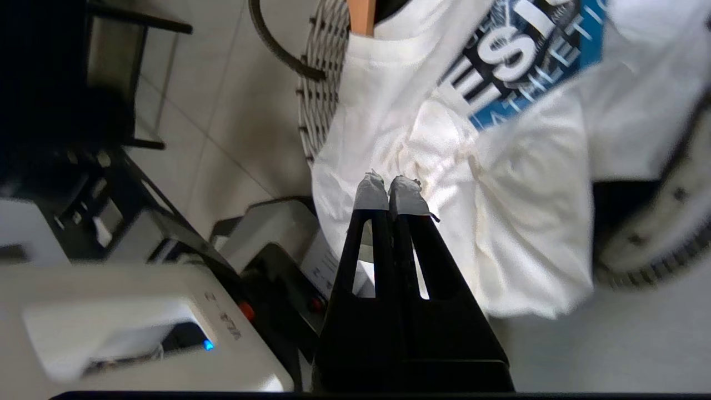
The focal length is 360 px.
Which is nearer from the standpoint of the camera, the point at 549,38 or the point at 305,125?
the point at 549,38

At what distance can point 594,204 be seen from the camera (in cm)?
24.9

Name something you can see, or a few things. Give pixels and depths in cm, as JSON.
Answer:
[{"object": "white garment", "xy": [500, 167], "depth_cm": 27.5}]

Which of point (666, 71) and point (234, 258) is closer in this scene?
point (666, 71)

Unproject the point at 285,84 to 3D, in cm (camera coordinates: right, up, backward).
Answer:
(-17.6, 27.7, -87.0)

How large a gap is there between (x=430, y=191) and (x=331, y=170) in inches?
5.37

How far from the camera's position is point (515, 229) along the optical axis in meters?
0.260

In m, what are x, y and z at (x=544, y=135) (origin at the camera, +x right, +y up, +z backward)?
(0.135, 0.045, -0.258)

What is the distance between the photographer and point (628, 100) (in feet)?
0.752

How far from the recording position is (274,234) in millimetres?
591

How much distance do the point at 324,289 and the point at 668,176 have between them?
438 mm

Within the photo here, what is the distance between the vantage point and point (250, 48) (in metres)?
0.927

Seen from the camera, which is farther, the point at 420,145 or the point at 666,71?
the point at 420,145

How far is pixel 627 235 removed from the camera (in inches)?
9.24

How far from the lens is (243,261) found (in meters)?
0.633

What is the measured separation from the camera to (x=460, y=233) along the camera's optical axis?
280mm

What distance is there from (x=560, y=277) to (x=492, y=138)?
0.114 metres

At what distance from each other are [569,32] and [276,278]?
0.495 m
